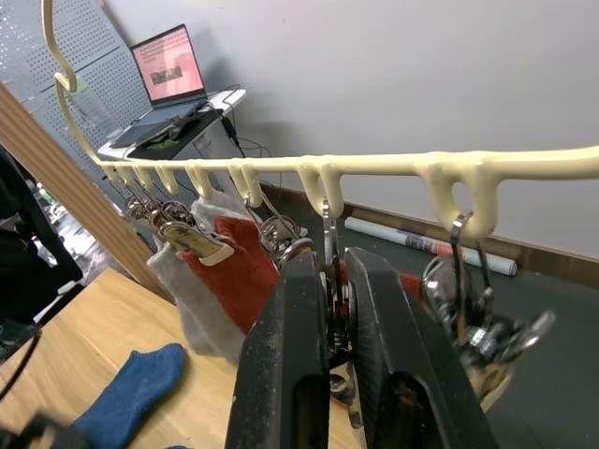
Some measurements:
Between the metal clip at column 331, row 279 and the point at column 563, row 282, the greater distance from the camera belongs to the point at column 563, row 282.
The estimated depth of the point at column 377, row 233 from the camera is 132.2 centimeters.
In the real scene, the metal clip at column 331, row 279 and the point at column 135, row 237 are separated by 49.5 centimeters, point to point.
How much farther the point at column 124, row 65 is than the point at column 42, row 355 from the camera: 95.8 centimeters.
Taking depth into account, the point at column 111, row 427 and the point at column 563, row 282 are 111.8 centimeters apart.
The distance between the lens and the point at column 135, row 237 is 52.1 centimeters.
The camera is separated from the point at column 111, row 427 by 36.9 centimeters.
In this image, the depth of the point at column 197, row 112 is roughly 113.8 centimeters.
